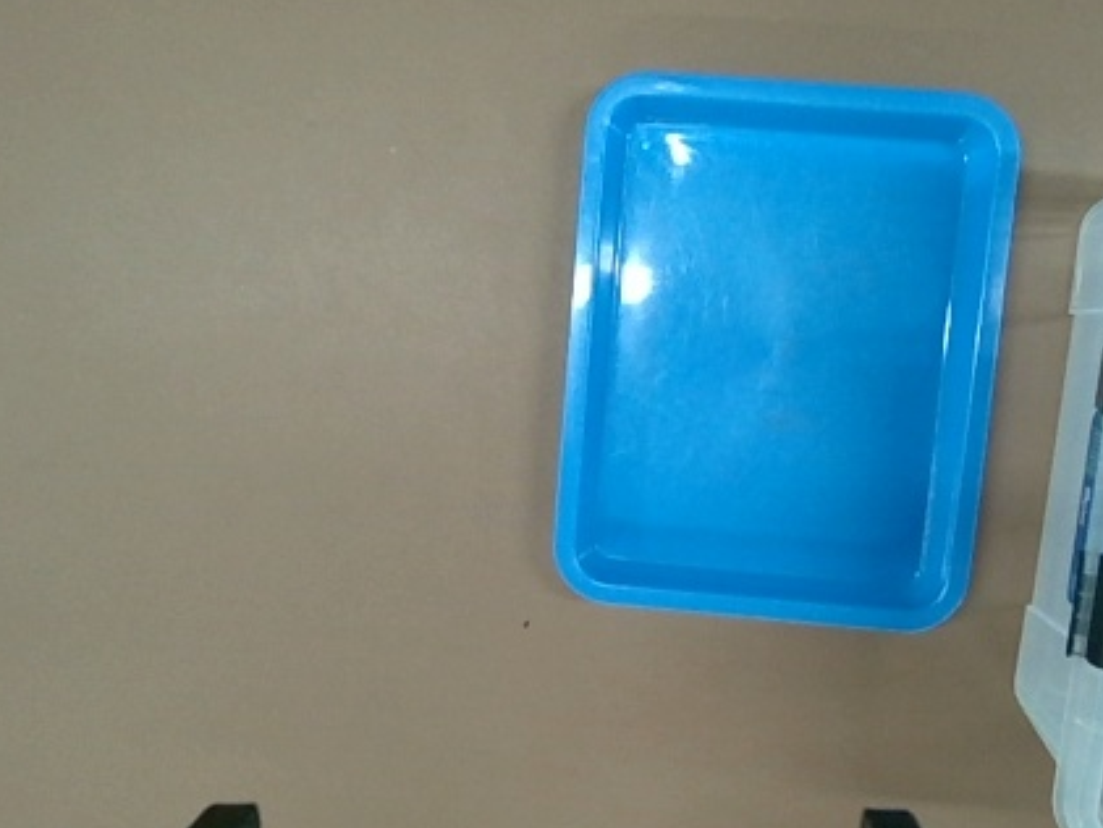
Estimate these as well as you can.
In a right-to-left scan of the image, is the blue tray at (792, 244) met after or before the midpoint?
Before

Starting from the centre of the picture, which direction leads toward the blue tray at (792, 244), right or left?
Right

